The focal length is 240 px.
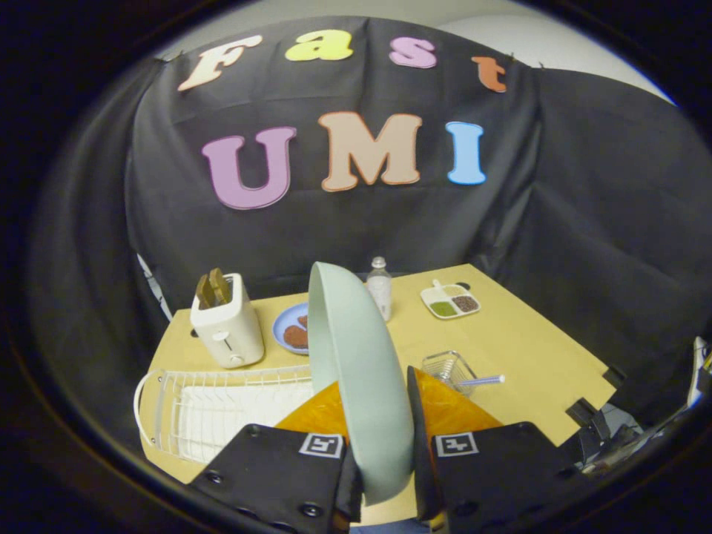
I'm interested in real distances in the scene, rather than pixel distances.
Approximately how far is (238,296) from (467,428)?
0.531 m

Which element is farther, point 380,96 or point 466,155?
point 466,155

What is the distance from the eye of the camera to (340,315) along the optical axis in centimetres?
9.7

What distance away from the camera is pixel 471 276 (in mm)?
861

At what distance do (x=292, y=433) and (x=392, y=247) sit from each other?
0.913 m

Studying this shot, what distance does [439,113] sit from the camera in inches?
27.72

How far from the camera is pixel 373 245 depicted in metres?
0.931

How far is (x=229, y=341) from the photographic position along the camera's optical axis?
0.435 metres

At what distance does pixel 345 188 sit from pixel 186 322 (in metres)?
0.759

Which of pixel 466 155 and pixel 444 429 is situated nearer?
pixel 444 429

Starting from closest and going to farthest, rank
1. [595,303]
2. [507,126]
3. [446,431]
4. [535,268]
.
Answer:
[446,431]
[595,303]
[507,126]
[535,268]

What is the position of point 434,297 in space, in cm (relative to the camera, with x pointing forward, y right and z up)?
(70.6, 23.9, -10.7)

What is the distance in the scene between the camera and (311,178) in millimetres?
758

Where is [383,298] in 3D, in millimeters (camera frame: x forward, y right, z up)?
(587, 65, -88)

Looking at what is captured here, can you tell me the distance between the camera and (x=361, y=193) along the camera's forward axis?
0.826 metres

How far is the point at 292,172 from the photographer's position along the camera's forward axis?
73.4 cm

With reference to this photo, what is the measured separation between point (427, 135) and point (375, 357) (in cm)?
93.1

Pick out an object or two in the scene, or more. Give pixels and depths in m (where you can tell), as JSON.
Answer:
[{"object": "pale green plate", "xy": [357, 371], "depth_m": 0.080}, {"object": "white toaster", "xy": [226, 326], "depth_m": 0.424}, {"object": "white dish rack", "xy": [209, 415]}, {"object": "spoon", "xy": [486, 380], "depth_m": 0.281}, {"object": "divided dish", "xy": [452, 300], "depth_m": 0.680}, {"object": "small wire basket", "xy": [449, 368]}]
